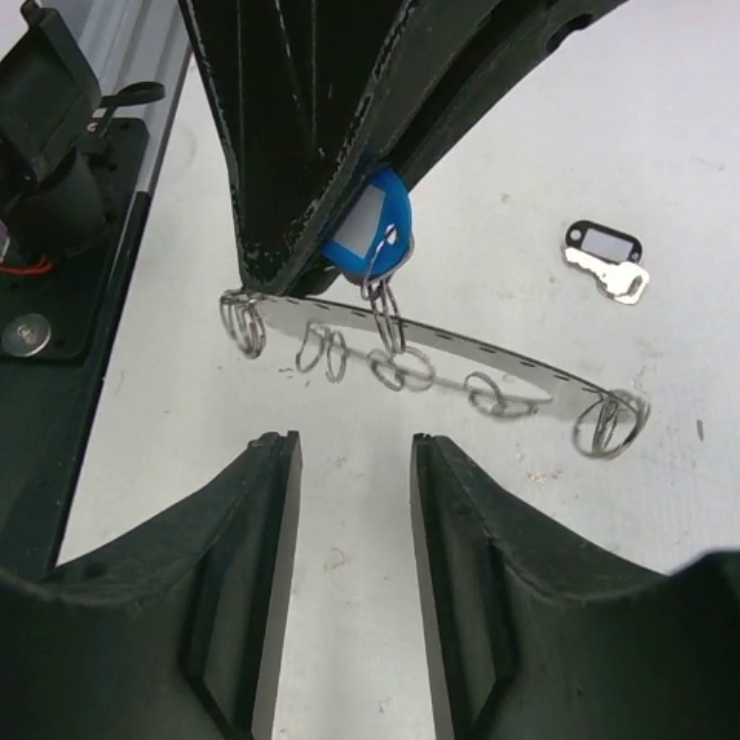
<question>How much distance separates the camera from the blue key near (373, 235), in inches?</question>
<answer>5.2 in.</answer>
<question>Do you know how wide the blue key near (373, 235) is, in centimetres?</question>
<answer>1.5 cm.</answer>
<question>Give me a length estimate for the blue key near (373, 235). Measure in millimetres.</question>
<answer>22 mm.</answer>
